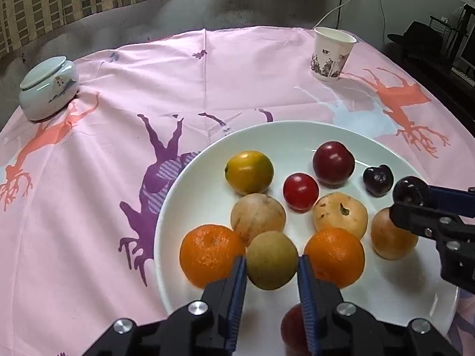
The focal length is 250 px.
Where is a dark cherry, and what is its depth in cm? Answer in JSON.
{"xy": [378, 179], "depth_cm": 22.6}
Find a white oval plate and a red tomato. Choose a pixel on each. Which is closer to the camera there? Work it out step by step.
White oval plate: at (407, 289), depth ≈ 18.2 cm
Red tomato: at (301, 188), depth ≈ 20.7 cm
Comparison: 18.2 < 20.7
Answer: white oval plate
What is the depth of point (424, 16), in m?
0.896
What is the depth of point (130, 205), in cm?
21.2
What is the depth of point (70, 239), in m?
0.183
